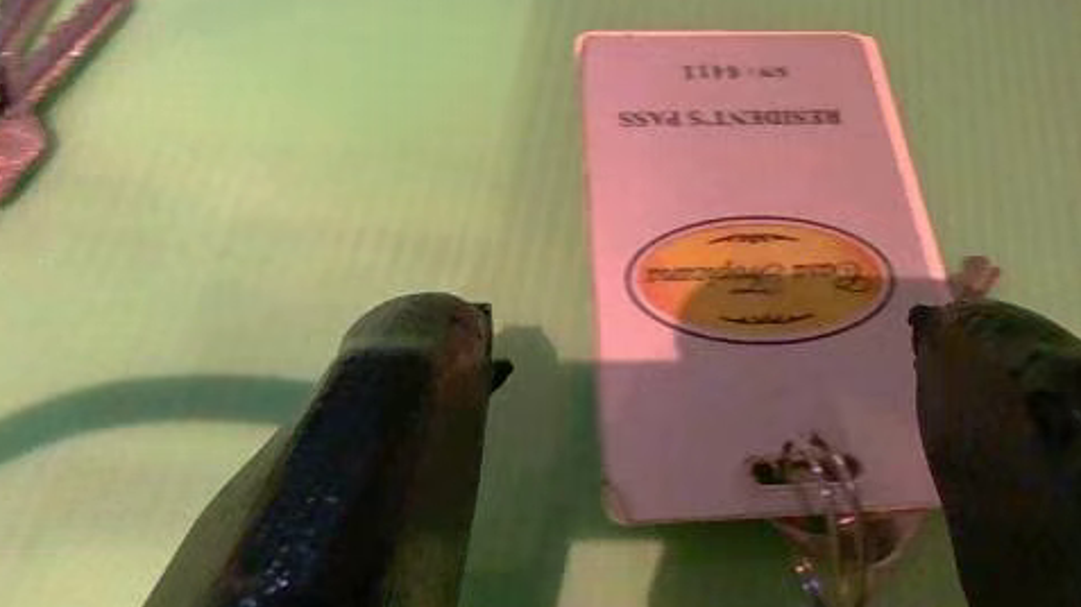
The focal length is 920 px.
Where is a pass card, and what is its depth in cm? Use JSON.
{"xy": [753, 261], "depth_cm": 12.3}
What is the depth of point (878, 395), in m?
0.11
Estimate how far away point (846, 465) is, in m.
0.11
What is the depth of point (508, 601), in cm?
10.5
